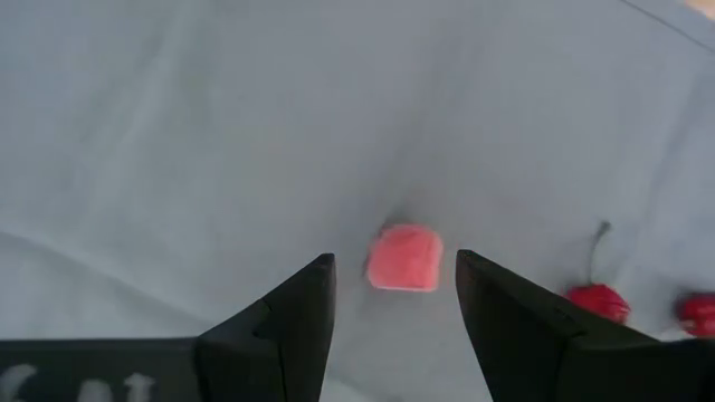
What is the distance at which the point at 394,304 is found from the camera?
16.4cm

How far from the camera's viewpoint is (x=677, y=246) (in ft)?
0.57

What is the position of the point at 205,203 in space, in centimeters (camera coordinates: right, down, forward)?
(-6.8, 0.0, 15.7)

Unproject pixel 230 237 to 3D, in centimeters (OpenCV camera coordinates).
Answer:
(-5.7, 1.4, 15.8)

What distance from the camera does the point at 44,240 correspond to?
5.99 inches

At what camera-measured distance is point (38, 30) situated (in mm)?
150

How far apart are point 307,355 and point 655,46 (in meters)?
0.21

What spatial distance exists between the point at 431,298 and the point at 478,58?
0.11 metres

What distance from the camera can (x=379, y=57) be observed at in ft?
0.53

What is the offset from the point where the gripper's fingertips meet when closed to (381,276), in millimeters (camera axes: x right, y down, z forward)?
(-2, 10, 40)

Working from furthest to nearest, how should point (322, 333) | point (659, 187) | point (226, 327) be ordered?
point (659, 187) → point (322, 333) → point (226, 327)

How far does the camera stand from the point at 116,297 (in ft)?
0.51

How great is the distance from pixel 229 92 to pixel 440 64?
0.09 meters

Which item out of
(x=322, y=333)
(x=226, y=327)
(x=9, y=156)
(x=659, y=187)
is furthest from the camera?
(x=659, y=187)

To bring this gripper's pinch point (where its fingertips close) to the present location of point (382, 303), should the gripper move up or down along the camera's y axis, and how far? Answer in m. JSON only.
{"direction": "down", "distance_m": 0.025}

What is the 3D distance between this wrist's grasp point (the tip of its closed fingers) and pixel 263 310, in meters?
0.05

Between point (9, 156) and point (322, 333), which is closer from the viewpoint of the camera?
point (322, 333)

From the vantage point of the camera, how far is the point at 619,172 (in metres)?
0.17

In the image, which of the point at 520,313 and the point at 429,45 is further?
the point at 429,45

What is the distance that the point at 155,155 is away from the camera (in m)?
0.15

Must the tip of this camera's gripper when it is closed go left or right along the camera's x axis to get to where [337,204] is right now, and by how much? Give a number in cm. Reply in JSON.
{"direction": "left", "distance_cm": 2.0}

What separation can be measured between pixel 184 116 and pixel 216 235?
0.05 m

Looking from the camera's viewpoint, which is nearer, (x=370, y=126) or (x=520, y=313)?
(x=520, y=313)

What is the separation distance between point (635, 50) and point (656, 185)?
65mm

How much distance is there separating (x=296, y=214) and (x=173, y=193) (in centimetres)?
5.3

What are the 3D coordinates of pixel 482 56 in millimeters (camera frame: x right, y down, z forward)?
(55, -68, 164)

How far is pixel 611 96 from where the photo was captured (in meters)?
0.17
